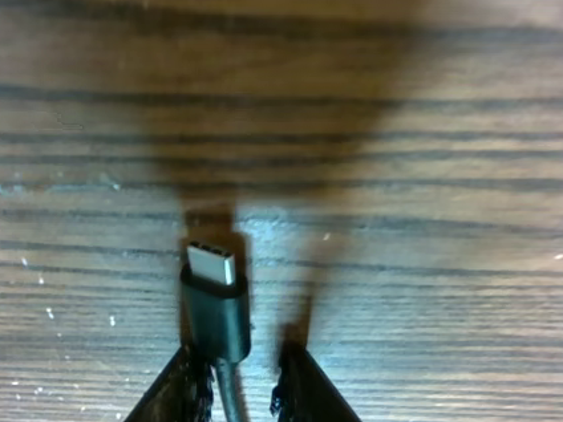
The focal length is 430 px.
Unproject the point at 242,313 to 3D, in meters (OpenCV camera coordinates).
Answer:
(-0.008, 0.020, 0.081)

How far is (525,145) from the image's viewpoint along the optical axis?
6.5cm

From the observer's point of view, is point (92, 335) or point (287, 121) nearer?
point (287, 121)

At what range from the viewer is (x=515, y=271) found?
0.268ft

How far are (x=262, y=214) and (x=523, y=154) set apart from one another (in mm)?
41

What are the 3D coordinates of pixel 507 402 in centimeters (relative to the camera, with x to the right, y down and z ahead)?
(5.7, 4.8, 11.2)

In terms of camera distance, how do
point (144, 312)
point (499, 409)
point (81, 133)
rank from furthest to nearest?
point (499, 409)
point (144, 312)
point (81, 133)

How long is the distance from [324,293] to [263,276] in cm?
1.3

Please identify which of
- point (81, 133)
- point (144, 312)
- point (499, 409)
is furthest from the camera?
point (499, 409)

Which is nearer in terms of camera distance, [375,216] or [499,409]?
[375,216]

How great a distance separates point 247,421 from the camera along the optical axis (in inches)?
4.49

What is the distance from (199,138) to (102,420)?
94mm

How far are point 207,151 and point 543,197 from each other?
0.176ft

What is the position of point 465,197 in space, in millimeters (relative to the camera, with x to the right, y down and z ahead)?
(29, -2, 71)

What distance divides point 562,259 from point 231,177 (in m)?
0.061

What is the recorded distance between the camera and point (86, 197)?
0.068 metres

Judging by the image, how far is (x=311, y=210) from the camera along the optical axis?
7.1 centimetres

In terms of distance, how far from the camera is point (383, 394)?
0.356 ft

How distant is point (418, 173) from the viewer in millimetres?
67

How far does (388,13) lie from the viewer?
0.173 feet

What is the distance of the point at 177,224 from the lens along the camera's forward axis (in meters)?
0.073

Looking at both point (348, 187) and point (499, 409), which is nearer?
point (348, 187)

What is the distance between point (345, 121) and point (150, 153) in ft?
0.096
